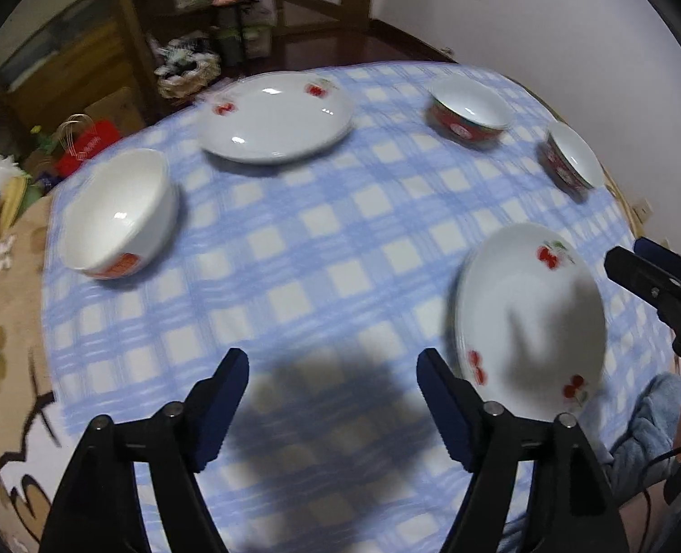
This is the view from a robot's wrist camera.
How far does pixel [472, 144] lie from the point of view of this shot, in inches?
~11.6 in.

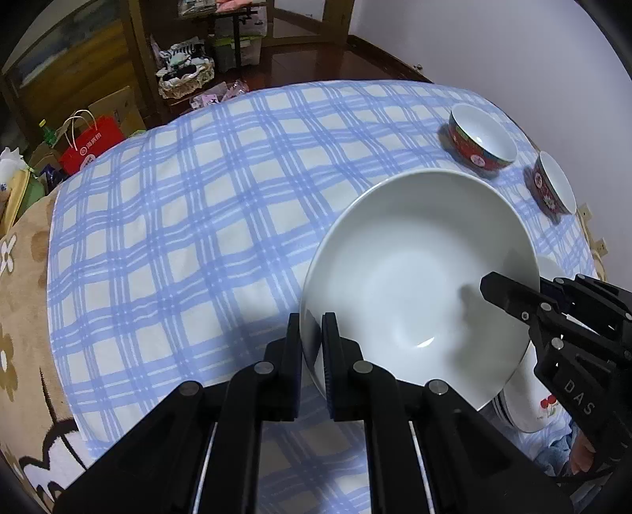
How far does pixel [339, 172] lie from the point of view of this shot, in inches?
~8.9 in.

